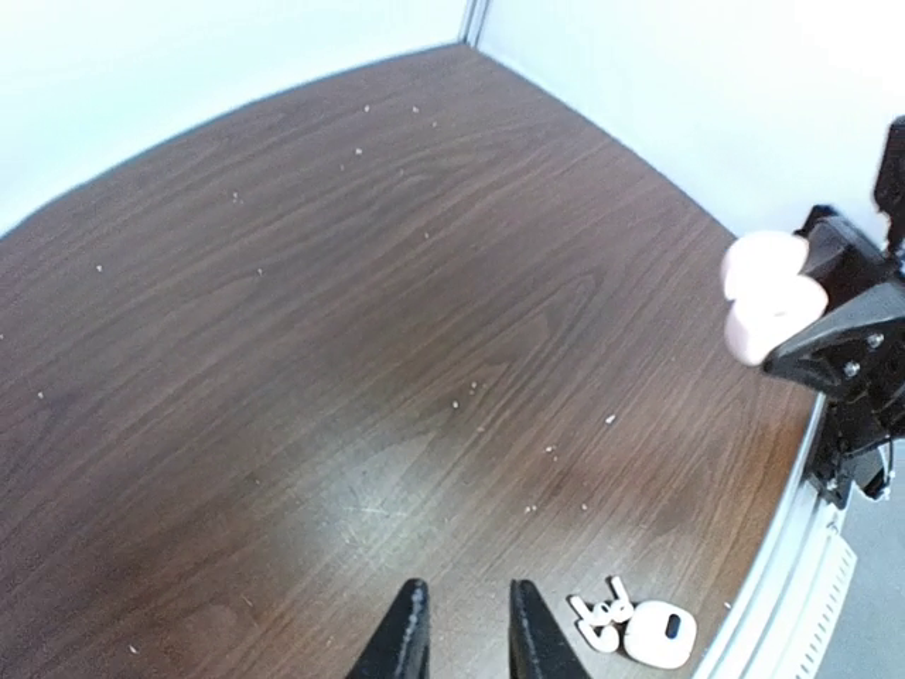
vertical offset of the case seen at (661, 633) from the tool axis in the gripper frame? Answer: down: 19.1 centimeters
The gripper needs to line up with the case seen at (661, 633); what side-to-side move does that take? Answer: right: 12.9 centimeters
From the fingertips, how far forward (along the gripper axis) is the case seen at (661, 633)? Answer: 10.1 centimeters
